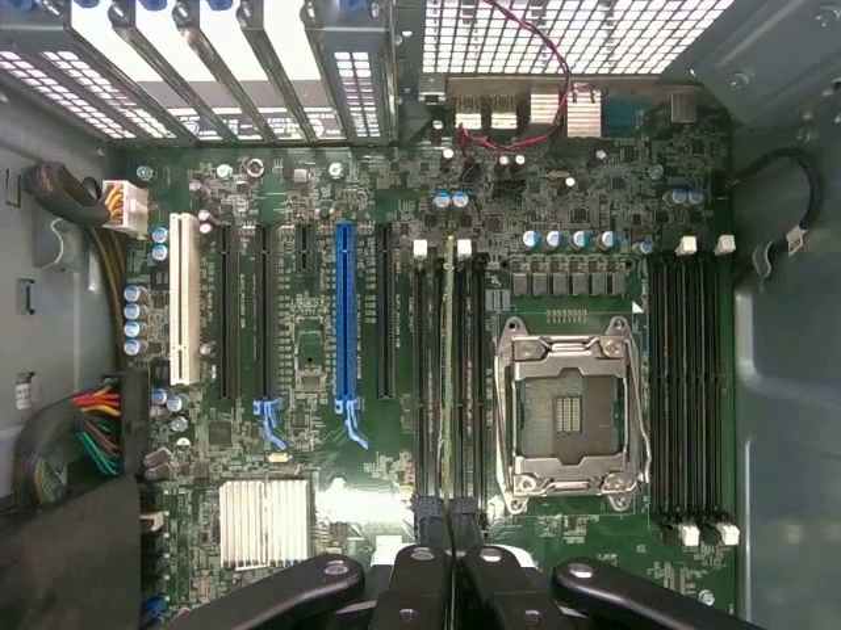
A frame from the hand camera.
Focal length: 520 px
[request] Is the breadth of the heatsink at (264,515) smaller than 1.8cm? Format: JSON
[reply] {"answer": false}
